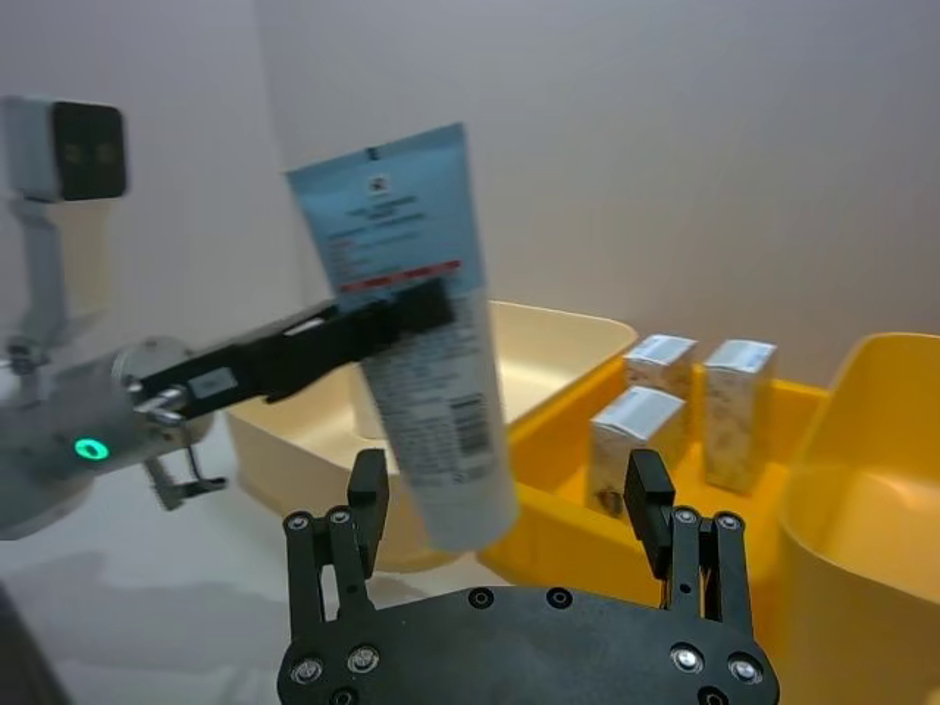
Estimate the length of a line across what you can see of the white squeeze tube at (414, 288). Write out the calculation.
Real size ≈ 17.3 cm
Edges: (374, 147), (487, 542)
Size in the image = √((487 − 374)² + (542 − 147)²) = 411 px
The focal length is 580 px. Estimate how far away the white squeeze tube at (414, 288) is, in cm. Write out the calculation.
Depth = focal length × real size ÷ size in the image = 580 × 17.3 ÷ 411 = 24.4 cm
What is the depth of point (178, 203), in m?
0.774
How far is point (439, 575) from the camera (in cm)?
37.9
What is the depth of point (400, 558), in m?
0.382
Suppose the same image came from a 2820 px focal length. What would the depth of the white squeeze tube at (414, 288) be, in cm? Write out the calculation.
Depth = focal length × real size ÷ size in the image = 2820 × 17.3 ÷ 411 = 118.7 cm
